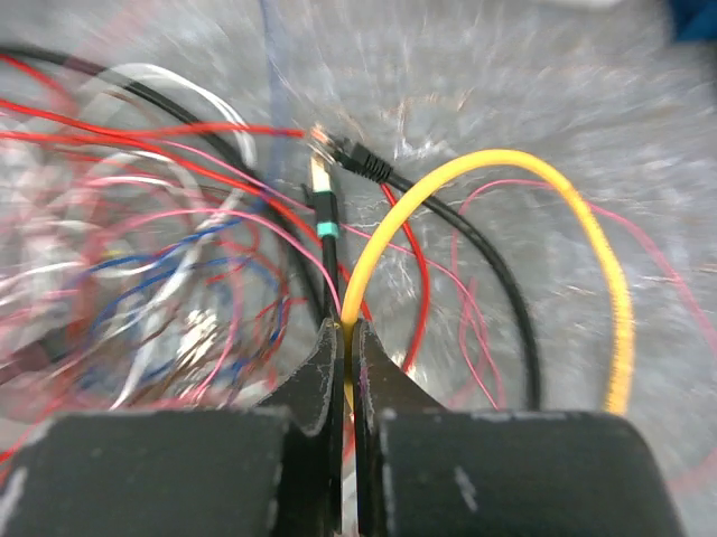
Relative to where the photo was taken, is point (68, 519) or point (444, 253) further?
point (444, 253)

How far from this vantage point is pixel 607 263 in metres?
0.228

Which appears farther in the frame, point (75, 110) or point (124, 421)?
point (75, 110)

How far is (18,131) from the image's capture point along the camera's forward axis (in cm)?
21.3

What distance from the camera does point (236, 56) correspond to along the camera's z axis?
22.6cm

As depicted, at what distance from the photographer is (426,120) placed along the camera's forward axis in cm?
22.9

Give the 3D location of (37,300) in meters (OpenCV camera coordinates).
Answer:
(-0.151, 0.015, 0.205)

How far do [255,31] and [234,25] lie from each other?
12 millimetres

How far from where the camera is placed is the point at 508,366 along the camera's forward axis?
221mm

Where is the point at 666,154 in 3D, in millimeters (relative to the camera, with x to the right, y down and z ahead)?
(168, -62, 235)

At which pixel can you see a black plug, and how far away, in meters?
[361,165], 0.206 meters

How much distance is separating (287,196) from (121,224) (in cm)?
8.1

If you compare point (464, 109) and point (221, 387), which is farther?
point (464, 109)

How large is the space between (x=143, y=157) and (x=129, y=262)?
0.171ft

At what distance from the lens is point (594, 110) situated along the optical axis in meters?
0.235

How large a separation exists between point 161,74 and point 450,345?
0.201m

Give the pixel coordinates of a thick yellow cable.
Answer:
(493,162)

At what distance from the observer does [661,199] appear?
0.233 metres

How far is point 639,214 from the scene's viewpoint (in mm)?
231
